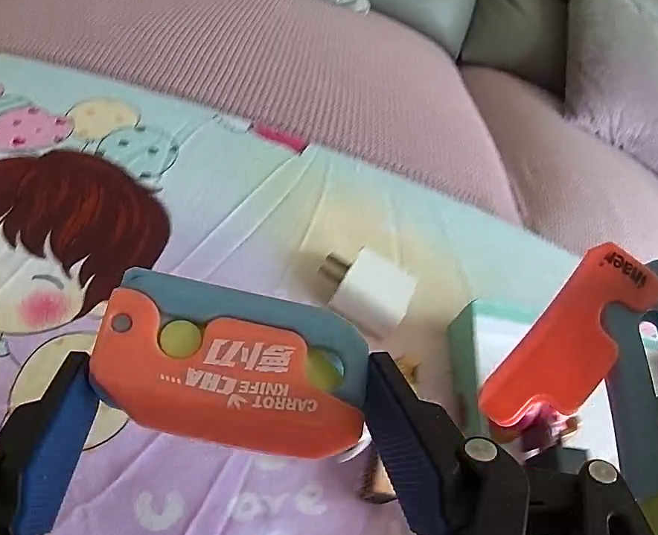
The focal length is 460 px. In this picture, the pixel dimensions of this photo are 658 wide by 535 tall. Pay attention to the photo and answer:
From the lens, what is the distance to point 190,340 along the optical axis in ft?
0.341

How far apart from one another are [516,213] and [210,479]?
46.0 centimetres

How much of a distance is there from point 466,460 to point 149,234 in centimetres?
23.0

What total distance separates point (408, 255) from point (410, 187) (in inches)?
3.58

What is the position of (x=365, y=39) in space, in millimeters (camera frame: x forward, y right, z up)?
(617, 68, 331)

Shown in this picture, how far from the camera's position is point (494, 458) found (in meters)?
0.077

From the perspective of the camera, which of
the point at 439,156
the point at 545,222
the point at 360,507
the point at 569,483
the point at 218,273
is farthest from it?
the point at 545,222

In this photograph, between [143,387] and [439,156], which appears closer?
[143,387]

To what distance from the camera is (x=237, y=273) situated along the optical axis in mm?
266

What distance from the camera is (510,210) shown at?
50.0cm

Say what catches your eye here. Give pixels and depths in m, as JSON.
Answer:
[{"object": "white charger", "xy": [372, 288], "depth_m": 0.271}, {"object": "orange carrot knife", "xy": [227, 369], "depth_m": 0.103}]

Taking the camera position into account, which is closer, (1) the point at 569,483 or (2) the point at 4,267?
(1) the point at 569,483

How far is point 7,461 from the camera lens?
6.1cm

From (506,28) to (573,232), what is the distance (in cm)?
54.7

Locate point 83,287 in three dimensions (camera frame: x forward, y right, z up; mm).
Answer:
(219, -130, -12)

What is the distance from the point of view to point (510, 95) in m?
0.760

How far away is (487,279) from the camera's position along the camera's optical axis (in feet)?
1.154

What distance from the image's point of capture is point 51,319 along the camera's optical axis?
7.91 inches
